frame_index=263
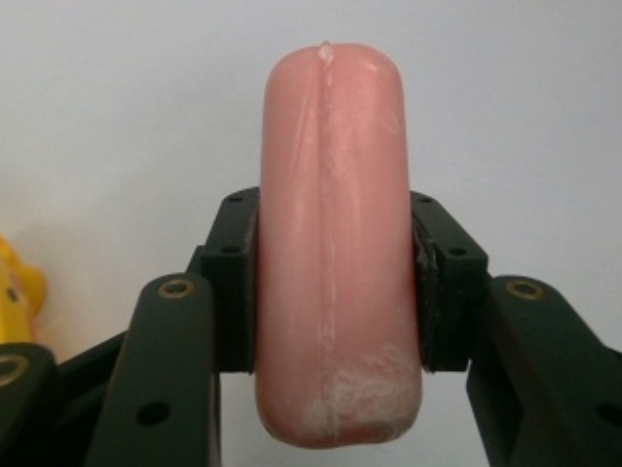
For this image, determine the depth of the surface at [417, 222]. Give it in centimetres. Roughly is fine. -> approx. 10 cm
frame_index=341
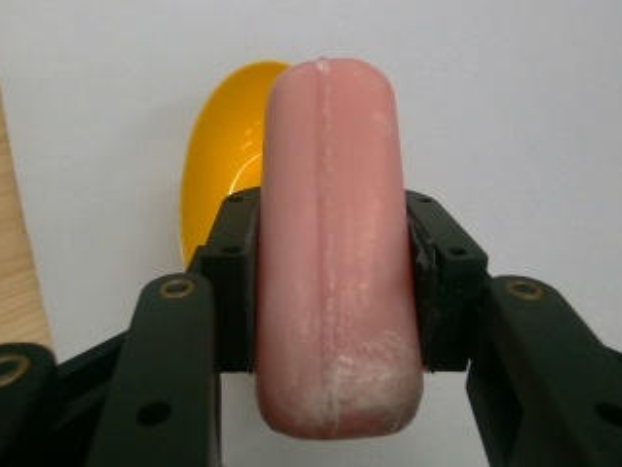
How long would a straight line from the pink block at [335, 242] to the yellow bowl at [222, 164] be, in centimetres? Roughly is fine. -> approx. 11 cm
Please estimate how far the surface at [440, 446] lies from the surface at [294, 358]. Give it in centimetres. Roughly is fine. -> approx. 14 cm
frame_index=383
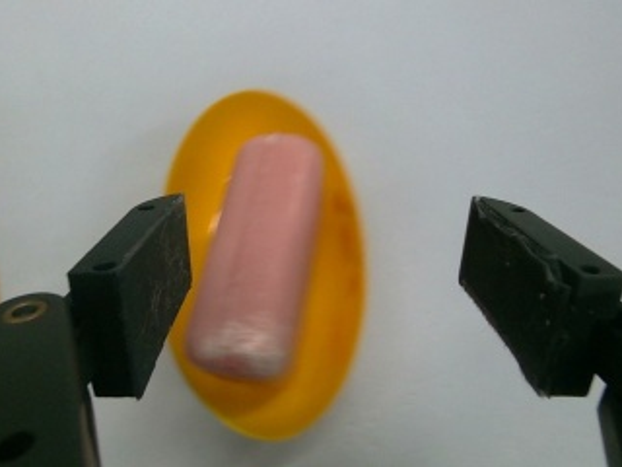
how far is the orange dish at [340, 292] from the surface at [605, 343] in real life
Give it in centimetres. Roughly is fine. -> approx. 9 cm
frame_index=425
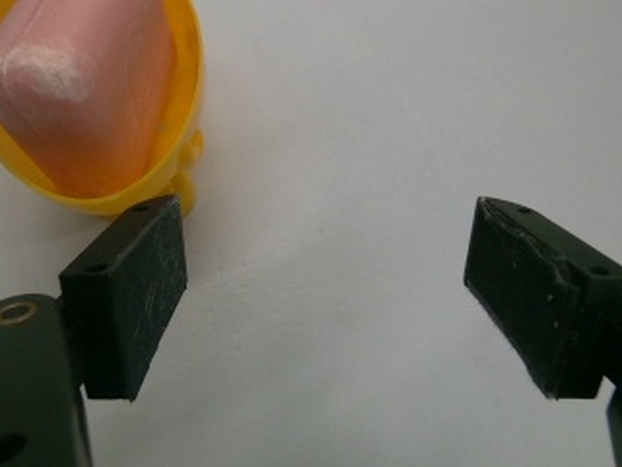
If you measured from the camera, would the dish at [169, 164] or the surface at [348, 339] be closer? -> the dish at [169, 164]
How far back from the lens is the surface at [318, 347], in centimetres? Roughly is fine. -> approx. 16 cm
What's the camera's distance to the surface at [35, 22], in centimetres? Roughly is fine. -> approx. 11 cm
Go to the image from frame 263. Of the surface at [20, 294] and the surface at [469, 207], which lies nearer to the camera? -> the surface at [20, 294]
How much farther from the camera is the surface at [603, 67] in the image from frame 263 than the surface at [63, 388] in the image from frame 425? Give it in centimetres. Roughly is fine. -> 20 cm
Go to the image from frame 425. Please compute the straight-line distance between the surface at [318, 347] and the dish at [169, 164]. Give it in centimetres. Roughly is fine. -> approx. 9 cm
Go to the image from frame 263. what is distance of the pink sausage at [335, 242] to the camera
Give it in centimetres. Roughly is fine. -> approx. 8 cm
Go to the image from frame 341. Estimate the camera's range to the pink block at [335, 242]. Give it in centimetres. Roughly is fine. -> approx. 8 cm
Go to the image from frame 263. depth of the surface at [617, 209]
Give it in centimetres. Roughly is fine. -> approx. 23 cm
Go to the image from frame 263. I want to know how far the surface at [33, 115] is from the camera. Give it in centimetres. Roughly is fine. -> approx. 23 cm
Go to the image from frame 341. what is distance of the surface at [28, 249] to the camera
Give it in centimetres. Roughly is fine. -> approx. 20 cm
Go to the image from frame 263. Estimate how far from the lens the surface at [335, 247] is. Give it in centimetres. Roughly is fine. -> approx. 8 cm
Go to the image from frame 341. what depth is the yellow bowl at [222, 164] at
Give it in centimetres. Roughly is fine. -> approx. 18 cm
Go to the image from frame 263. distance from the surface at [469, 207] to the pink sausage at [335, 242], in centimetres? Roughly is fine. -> approx. 16 cm
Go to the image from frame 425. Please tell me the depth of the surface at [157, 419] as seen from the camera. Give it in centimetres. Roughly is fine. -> approx. 14 cm
